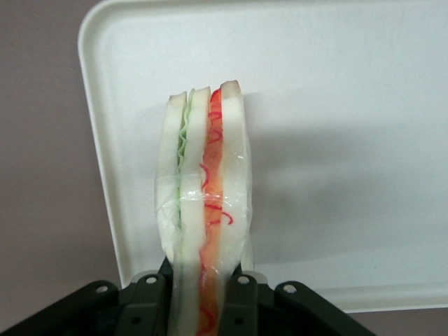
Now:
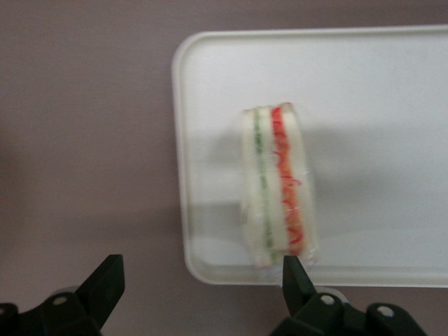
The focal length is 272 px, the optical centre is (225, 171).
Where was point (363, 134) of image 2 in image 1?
[332, 124]
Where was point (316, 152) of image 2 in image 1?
[275, 150]
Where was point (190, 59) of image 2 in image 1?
[101, 36]
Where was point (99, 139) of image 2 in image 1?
out of view
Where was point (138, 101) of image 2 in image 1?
[41, 95]
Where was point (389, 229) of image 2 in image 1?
[373, 242]
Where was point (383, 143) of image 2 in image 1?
[358, 135]
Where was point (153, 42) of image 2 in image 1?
[51, 15]
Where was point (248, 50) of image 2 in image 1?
[177, 22]
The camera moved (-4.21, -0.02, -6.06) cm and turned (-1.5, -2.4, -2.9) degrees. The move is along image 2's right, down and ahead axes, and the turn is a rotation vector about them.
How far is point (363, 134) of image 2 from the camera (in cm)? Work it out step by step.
In image 1: (332, 124)
Lens distortion: small
Corrected for the turn = (332, 124) rotated by (1.5, 2.4, 2.9) degrees = (348, 122)
Shift in x = 348 - 363 = -15 px
Pixels from centre = 348 - 225 = 123 px
Depth = (focal length * move right - pixels from centre * move ahead) / shift = (272 * (-4.21) - 123 * (-6.06)) / (-15) = (-1145.12 - (-745.38)) / (-15) = -399.74 / (-15) = 26.6 cm
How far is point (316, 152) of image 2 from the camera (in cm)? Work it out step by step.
In image 1: (275, 150)
Lens distortion: small
Corrected for the turn = (275, 150) rotated by (1.5, 2.4, 2.9) degrees = (288, 145)
Shift in x = 288 - 316 = -28 px
Pixels from centre = 288 - 225 = 63 px
Depth = (focal length * move right - pixels from centre * move ahead) / shift = (272 * (-4.21) - 63 * (-6.06)) / (-28) = (-1145.12 - (-381.78)) / (-28) = -763.34 / (-28) = 27.3 cm
